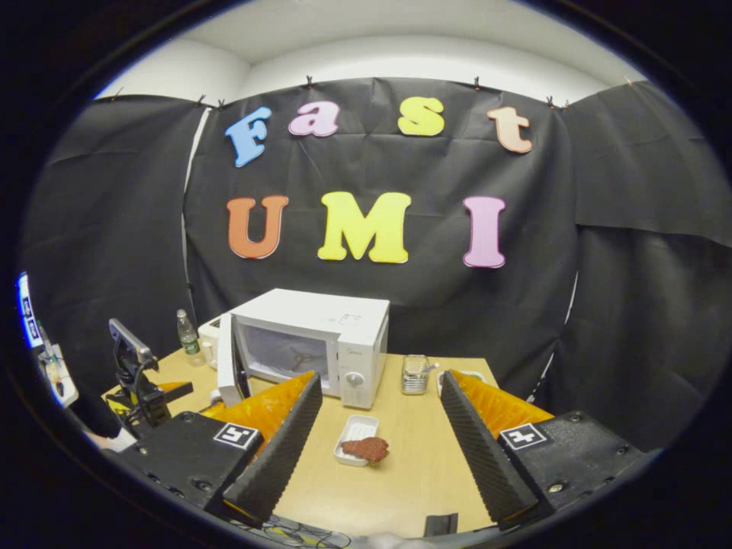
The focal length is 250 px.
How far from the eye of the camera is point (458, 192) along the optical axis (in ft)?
2.769

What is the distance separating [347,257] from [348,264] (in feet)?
0.115

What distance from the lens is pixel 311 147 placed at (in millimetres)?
902

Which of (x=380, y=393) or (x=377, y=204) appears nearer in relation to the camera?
(x=380, y=393)

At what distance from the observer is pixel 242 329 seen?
613mm

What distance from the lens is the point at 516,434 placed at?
0.189ft

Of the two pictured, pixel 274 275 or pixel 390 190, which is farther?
pixel 274 275

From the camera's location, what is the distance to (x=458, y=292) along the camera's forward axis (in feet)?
2.908

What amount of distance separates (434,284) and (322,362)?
1.687 ft

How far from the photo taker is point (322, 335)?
20.91 inches

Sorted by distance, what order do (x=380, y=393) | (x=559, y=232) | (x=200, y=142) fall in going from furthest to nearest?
(x=200, y=142) → (x=559, y=232) → (x=380, y=393)

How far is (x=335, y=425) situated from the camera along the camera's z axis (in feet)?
1.595

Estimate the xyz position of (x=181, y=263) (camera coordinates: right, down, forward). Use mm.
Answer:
(-918, -69, 957)

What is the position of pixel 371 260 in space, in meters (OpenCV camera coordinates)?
(0.022, -0.062, 0.950)

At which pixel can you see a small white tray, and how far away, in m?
(351, 433), 0.445 m

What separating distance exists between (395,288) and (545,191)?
2.591 feet

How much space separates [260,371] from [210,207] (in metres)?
0.896

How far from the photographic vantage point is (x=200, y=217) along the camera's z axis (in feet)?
3.222
